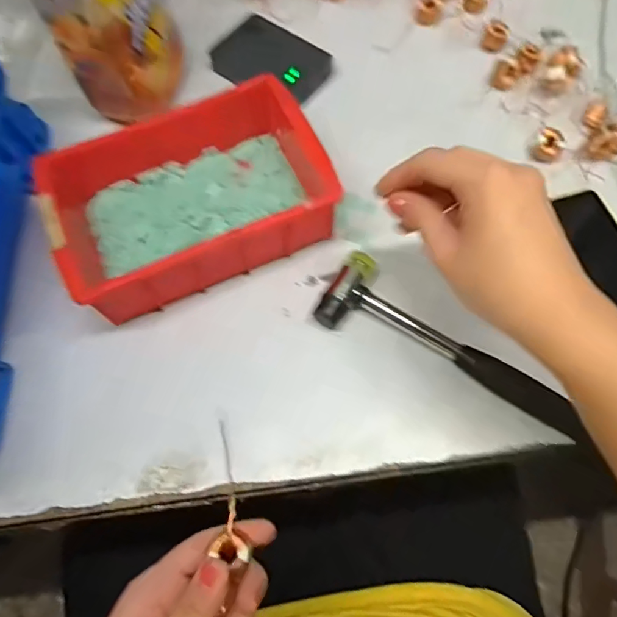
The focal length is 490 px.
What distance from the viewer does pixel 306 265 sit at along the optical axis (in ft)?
1.285

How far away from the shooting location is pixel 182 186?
407 mm

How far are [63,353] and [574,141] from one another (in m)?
0.466

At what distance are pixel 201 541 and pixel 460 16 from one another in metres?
0.521

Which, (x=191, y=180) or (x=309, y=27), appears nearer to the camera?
(x=191, y=180)

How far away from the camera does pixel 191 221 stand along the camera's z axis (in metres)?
0.399

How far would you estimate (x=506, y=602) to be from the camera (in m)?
0.452

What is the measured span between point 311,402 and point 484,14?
424 mm

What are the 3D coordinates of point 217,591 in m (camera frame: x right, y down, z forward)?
(-0.047, 0.146, 0.253)

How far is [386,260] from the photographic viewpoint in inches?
15.23

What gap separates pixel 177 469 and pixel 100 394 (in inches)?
6.13

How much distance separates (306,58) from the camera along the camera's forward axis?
1.513 feet

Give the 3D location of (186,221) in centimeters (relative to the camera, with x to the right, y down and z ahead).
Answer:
(-9.9, -7.1, 39.7)

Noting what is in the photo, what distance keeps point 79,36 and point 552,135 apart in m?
0.384

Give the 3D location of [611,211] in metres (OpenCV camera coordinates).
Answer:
(0.239, -0.076, 0.385)

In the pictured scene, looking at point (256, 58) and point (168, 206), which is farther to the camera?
point (256, 58)

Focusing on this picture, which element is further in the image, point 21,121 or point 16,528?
point 21,121

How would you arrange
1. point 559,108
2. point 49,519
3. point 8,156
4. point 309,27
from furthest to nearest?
point 309,27
point 559,108
point 8,156
point 49,519

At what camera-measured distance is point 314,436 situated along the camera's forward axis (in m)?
0.378

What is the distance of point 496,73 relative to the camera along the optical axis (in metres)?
0.445

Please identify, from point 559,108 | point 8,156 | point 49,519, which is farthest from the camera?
point 559,108

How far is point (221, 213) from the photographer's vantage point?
40.5cm

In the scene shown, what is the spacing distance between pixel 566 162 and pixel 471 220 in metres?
0.224
